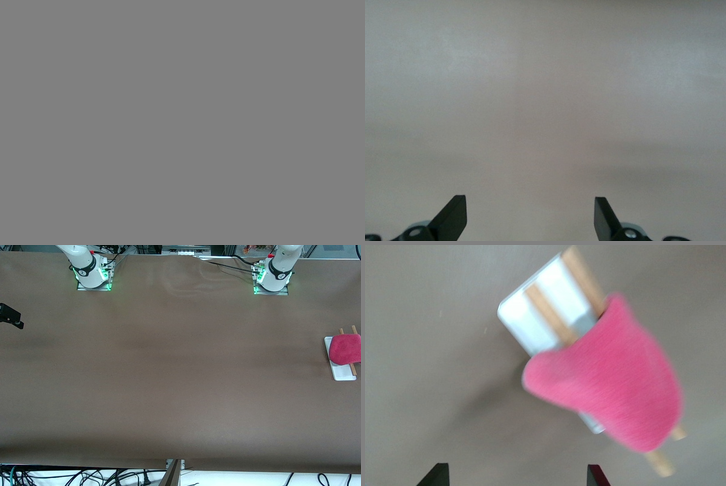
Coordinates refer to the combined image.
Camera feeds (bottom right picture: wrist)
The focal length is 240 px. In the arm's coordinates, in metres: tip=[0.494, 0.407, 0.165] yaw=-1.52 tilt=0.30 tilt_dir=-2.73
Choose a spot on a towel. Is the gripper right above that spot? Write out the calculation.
Towel: pixel (611, 384)
Going straight down, the gripper lands at: (512, 382)
Error right in the image: about 0.082 m
Error up in the image: about 0.041 m
Image right, in the arm's axes = (cos(yaw), sin(yaw)) = (cos(-1.52), sin(-1.52)) = (0.051, -0.999)
Image up, in the arm's axes = (-sin(yaw), cos(yaw)) = (0.999, 0.051)
Move = error right * image right + error up * image up = 0.082 * (0.051, -0.999) + 0.041 * (0.999, 0.051) = (0.045, -0.080) m
Goal = tip + move = (0.494, 0.407) + (0.045, -0.080) = (0.539, 0.327) m
Length of the move = sqrt(0.045^2 + (-0.080)^2) = 0.092 m
Lined up (within 0.02 m)? 0.092 >= 0.02, so no
